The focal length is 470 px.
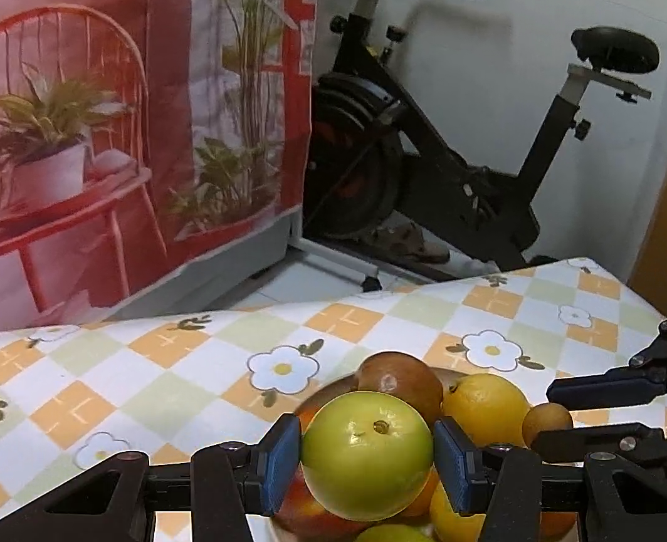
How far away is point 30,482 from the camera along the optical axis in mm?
230

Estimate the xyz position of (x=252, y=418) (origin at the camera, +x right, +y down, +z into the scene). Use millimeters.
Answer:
(-54, 96, 296)

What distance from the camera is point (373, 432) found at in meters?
0.133

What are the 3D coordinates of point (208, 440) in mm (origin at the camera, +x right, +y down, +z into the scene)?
(-80, 105, 276)

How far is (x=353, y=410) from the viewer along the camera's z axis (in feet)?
0.456

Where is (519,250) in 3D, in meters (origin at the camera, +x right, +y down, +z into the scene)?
(0.457, -0.055, 1.097)

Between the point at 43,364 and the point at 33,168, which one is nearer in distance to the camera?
the point at 43,364

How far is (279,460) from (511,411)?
17.0 centimetres

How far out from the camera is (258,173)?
3.480 feet

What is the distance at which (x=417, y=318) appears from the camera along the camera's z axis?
40.1 cm

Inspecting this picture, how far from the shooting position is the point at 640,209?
42.06 inches

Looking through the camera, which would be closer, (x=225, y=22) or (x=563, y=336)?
(x=563, y=336)

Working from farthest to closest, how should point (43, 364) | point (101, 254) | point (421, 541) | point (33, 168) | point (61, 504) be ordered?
point (101, 254)
point (33, 168)
point (43, 364)
point (421, 541)
point (61, 504)

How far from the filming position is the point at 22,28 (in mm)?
492

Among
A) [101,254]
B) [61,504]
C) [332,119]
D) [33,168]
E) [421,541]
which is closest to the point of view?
[61,504]

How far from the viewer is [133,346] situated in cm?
35.2

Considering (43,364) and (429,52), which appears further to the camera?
(429,52)

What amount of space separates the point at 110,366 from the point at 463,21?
4.037 ft

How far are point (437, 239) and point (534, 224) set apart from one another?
0.340m

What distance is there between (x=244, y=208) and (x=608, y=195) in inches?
37.32

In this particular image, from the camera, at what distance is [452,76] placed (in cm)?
122.1

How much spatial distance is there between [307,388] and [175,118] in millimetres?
673

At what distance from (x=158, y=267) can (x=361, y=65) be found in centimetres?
68.8
